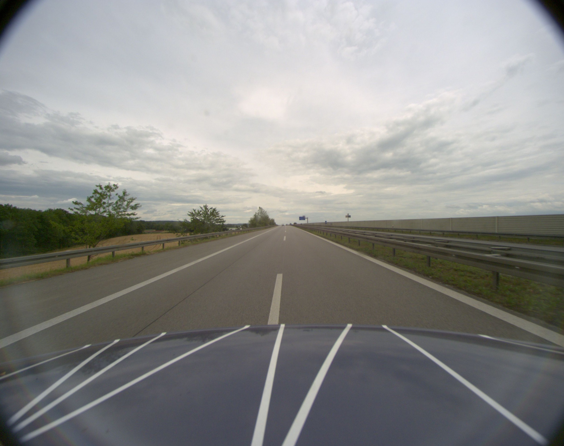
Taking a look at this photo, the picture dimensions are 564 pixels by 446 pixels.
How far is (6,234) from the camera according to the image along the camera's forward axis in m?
61.5

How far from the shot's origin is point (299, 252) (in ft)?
36.2

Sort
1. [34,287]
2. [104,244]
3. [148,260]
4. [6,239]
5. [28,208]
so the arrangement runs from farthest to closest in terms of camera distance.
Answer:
[28,208] → [6,239] → [104,244] → [148,260] → [34,287]

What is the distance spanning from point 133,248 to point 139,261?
1167 mm

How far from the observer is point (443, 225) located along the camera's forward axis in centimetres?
2526

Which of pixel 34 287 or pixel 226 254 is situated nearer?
pixel 34 287

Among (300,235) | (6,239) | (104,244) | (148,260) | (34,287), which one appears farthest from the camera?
(6,239)

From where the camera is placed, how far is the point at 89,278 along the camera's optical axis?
6971mm

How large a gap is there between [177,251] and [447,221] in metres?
30.0

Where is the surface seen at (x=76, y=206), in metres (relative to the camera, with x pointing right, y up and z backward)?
(-12.39, 1.12, -11.88)

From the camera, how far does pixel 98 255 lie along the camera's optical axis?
8.83 m

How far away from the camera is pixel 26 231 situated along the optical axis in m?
62.8

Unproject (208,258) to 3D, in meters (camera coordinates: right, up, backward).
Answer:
(-3.82, -1.70, -10.12)

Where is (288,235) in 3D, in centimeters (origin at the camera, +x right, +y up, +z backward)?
(75, -131, -2649)

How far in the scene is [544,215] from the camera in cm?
1562

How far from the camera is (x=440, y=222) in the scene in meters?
25.9

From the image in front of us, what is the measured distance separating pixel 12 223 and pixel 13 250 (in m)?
8.72

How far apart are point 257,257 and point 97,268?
267 inches

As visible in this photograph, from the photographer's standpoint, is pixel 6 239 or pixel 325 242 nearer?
pixel 325 242

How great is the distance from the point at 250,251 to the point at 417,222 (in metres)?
28.9

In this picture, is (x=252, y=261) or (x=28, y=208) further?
(x=28, y=208)

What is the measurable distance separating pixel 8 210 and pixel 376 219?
347 ft

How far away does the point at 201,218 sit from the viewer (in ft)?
100
